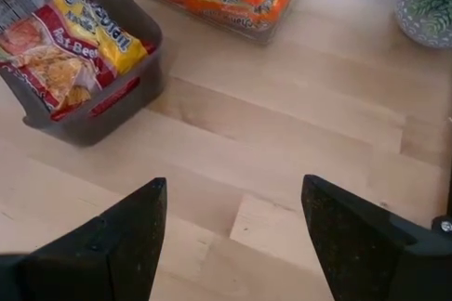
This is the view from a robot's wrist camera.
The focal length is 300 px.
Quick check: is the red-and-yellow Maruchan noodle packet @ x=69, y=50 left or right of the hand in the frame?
left

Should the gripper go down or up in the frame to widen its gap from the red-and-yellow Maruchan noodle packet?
down

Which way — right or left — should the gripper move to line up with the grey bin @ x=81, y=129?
left

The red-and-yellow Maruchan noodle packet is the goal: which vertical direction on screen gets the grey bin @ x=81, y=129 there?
up

